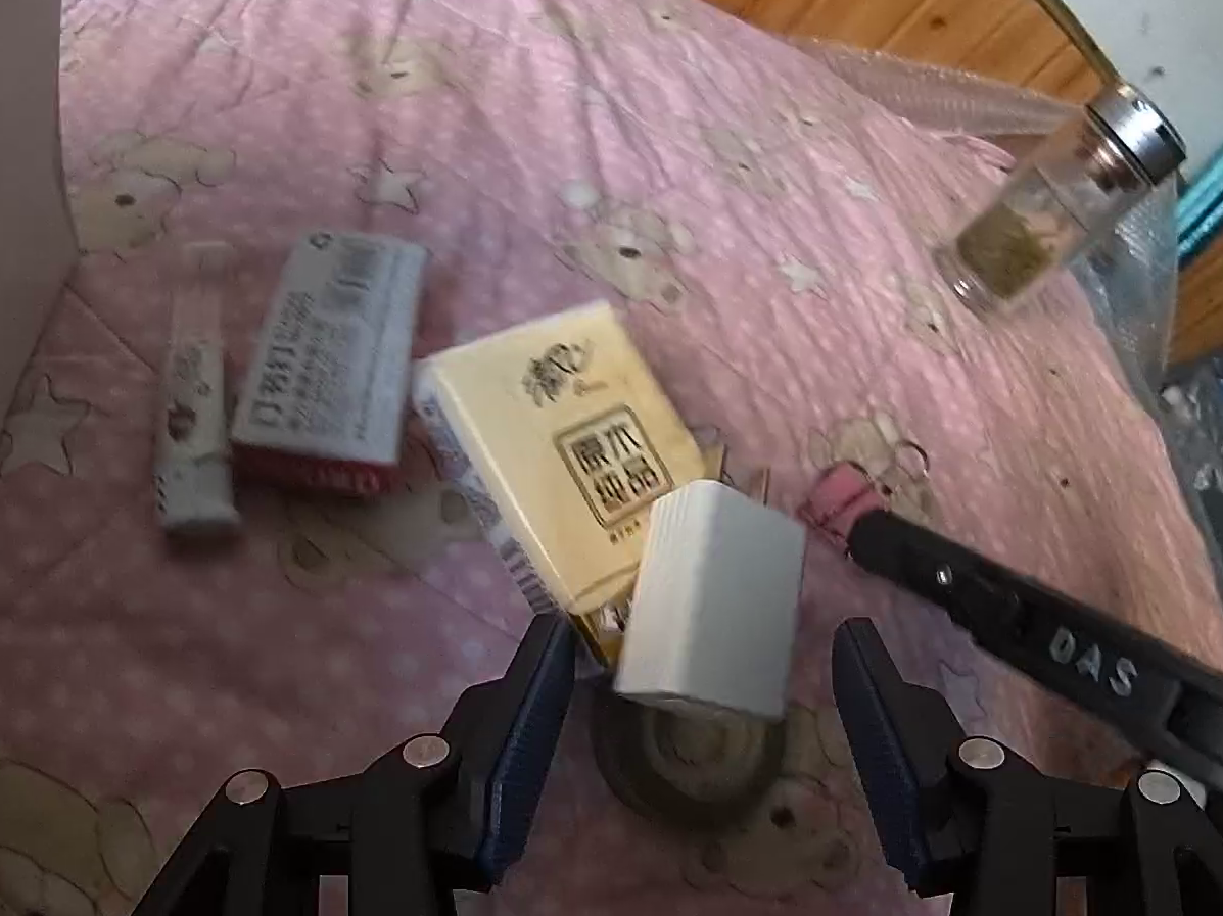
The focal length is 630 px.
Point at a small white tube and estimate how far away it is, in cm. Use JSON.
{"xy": [191, 414], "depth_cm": 10.3}
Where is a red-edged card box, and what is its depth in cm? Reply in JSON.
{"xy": [332, 367], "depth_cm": 12.0}
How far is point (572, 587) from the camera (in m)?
0.123
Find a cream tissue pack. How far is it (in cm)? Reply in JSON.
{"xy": [567, 449], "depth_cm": 13.4}
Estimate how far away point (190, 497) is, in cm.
9.6
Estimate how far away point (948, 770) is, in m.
0.074
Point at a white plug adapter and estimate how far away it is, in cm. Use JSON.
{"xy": [714, 601], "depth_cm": 11.9}
